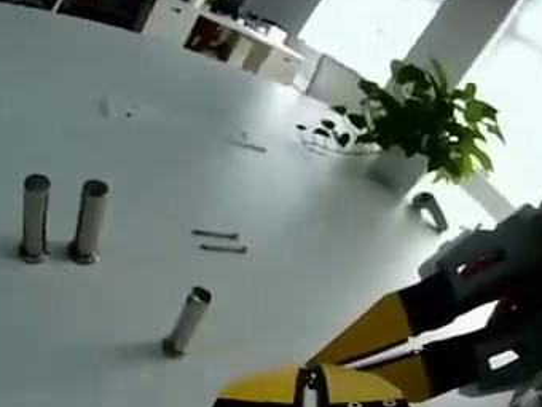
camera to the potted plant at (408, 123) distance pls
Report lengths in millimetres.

759

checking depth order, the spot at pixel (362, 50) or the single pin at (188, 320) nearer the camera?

single pin at (188, 320)

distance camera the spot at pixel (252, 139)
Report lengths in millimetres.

614

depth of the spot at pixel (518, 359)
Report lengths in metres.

0.106

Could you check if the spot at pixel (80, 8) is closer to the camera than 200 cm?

no

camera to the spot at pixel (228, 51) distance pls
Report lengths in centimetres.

348.2

